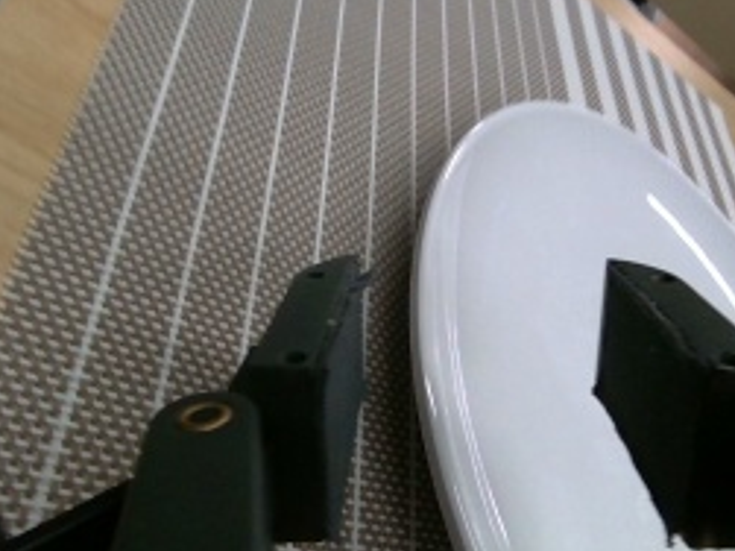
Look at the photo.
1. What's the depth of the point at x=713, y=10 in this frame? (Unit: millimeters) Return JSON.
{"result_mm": 1614}
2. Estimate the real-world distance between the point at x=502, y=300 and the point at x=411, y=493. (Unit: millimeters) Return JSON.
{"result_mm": 60}
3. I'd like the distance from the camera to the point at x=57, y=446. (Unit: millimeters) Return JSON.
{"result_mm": 97}
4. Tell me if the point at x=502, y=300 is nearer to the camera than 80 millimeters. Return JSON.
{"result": false}
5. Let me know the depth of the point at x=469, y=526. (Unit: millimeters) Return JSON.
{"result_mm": 93}
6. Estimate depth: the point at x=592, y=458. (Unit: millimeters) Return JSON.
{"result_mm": 160}
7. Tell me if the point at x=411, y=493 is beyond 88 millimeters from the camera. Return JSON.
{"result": true}
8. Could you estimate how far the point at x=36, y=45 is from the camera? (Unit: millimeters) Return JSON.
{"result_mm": 125}
